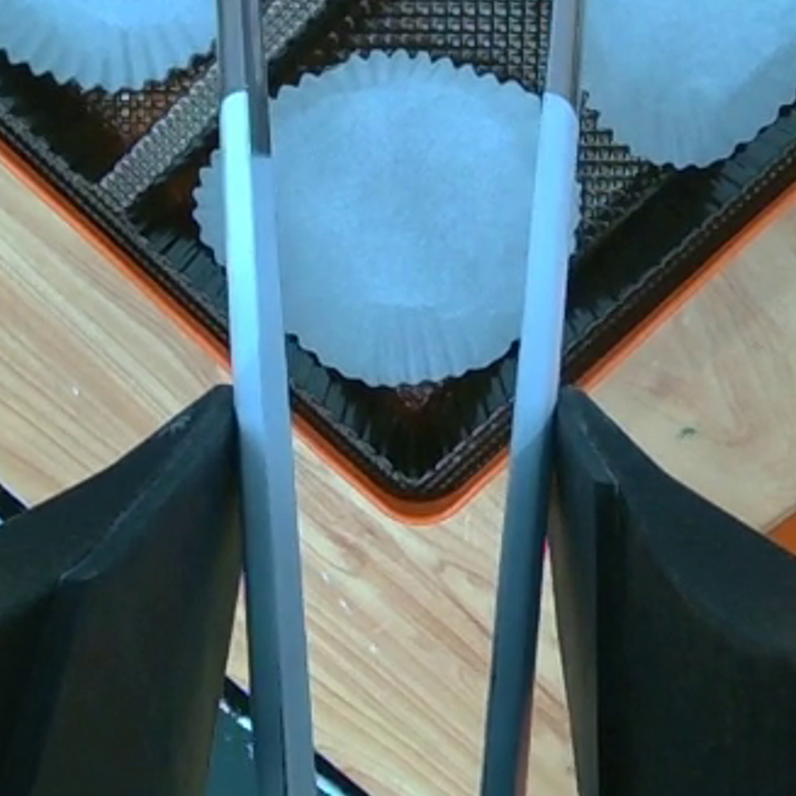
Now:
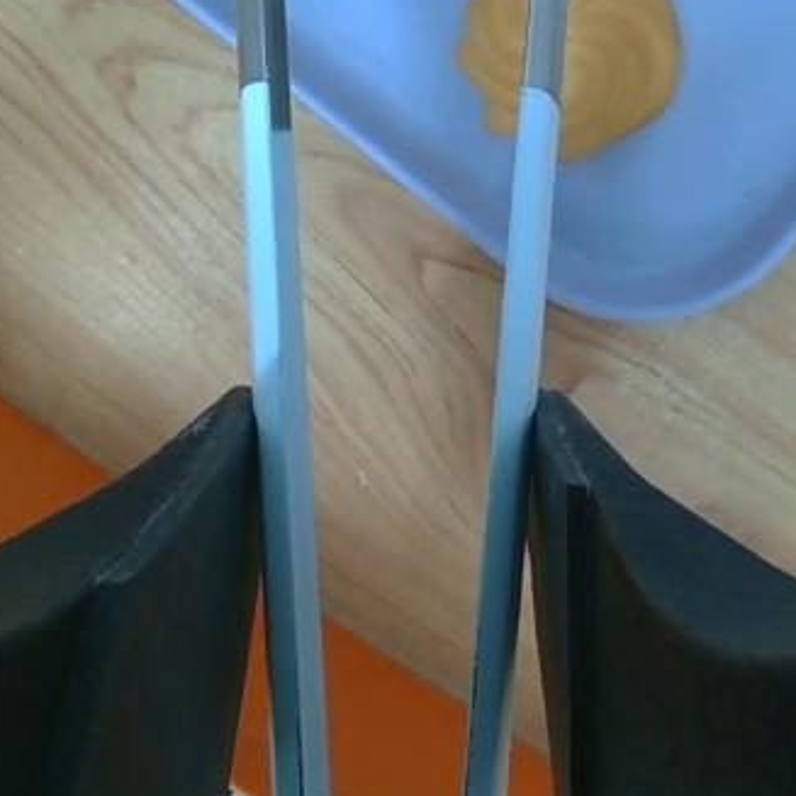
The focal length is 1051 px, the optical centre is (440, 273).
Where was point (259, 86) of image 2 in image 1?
moved
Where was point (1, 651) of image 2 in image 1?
on the gripper
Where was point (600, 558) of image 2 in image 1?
on the gripper
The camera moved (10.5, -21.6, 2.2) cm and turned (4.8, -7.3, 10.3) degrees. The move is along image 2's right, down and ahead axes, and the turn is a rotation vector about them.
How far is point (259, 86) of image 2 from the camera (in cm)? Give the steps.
Same point in image 1: it moved, so can't triangulate
Estimated depth ≈ 14.1 cm
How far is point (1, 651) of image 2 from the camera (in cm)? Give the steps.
Same point in image 1: it moves with the camera, so can't triangulate
Estimated depth ≈ 5.5 cm
